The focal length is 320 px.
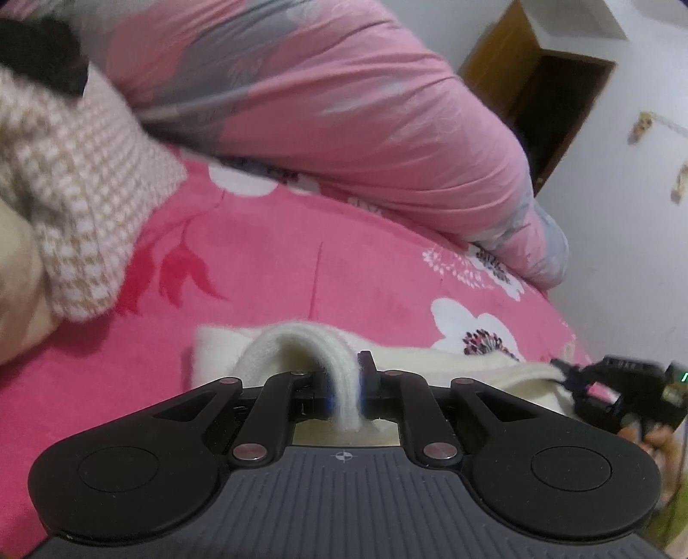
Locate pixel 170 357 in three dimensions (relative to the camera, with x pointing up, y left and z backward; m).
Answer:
(-0.046, 0.109, -0.176)

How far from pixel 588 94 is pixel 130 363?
2556 mm

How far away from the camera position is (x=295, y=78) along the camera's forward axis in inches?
13.18

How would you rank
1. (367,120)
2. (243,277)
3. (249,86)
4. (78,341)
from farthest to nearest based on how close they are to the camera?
(367,120) > (249,86) > (243,277) > (78,341)

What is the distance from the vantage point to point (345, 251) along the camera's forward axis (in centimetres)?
38.9

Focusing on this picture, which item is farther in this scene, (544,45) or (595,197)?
(544,45)

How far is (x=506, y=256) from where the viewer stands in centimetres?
77.3

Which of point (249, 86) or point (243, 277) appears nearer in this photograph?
point (243, 277)

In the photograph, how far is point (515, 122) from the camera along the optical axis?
2089mm

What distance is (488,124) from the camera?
0.488 m

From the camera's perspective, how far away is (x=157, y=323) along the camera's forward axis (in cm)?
18.9

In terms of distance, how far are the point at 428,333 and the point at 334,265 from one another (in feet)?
0.424

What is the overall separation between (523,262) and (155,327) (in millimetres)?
872

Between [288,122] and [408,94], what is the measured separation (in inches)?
6.62

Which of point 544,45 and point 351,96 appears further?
point 544,45

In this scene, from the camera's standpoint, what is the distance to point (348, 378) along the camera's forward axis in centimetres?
11.1

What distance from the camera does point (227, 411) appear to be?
0.262ft

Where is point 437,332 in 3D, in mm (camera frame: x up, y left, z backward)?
(-56, -106, -364)

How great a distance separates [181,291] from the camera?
8.70 inches

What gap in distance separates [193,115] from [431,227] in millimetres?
461

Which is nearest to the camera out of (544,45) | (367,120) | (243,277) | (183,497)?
(183,497)

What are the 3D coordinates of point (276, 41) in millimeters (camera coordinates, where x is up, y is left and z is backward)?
(289, 82, -298)

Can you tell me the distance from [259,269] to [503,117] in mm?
2629
